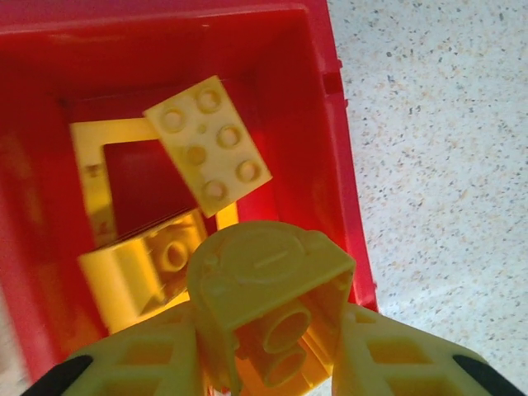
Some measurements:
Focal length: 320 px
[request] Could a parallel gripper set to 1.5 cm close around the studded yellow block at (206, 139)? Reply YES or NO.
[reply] NO
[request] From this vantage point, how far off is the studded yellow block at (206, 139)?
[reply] 12.8 cm
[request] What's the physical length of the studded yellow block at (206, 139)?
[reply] 4.7 cm
